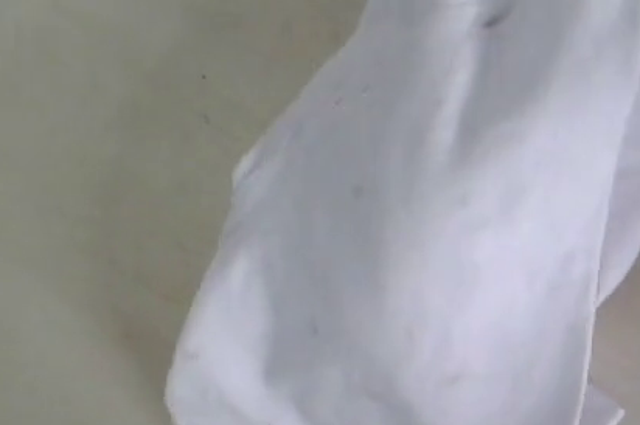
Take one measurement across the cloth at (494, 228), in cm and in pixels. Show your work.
Actual size ≈ 13.2 cm
Opposite edges: (271, 130), (617, 283)
Apparent size = √((617 - 271)² + (283 - 130)²) = 378 px
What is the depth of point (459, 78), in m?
0.219
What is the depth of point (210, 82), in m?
0.392
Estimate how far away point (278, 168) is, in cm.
25.9
